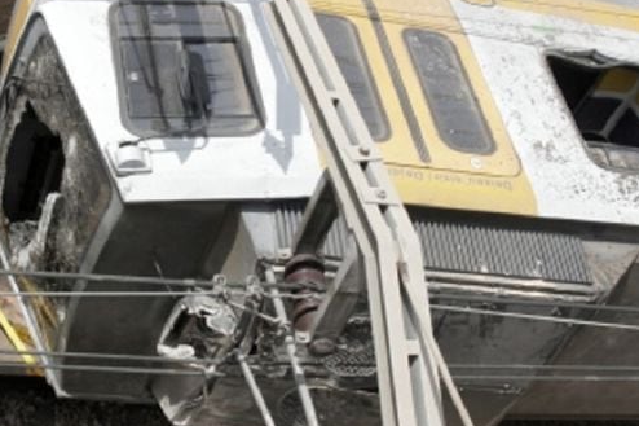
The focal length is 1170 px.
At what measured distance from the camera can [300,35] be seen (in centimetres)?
548

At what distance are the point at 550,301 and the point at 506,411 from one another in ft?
3.41

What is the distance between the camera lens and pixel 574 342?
765 cm

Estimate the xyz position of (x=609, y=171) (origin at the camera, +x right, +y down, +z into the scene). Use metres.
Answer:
(1.86, -0.27, 7.65)

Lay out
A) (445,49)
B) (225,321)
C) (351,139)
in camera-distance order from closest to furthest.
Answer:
(351,139) < (225,321) < (445,49)

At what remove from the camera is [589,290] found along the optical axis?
7.20 m

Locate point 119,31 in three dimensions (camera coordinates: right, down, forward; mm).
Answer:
(-1209, -1096, 6955)

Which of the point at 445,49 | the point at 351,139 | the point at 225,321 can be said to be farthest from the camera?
the point at 445,49

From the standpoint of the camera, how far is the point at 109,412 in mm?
8350

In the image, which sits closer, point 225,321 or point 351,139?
point 351,139

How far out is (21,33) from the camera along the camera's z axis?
7.58 meters

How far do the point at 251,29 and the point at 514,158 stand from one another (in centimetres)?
183

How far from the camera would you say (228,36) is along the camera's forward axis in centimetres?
723

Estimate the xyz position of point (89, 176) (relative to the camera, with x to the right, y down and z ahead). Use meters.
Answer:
(-1.33, -0.21, 6.67)

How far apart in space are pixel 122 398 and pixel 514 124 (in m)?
3.07

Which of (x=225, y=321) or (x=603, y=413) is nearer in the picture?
(x=225, y=321)

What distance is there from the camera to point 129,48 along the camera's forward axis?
693cm

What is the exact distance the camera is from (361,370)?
6.70 m

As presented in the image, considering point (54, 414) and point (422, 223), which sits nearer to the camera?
point (422, 223)

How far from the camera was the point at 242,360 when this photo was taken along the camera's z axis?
20.7 feet

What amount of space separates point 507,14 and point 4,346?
4.18 m

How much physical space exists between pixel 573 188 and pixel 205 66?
2.42 m

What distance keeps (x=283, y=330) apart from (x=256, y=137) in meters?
1.37
